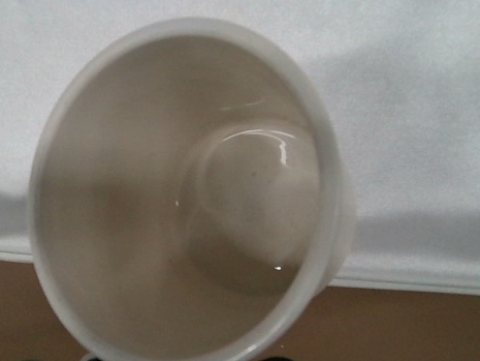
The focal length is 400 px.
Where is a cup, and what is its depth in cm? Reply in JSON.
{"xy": [192, 200], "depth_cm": 18.6}
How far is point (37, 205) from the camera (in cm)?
12.0
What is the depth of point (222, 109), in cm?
16.6
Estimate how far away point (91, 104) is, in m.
0.13
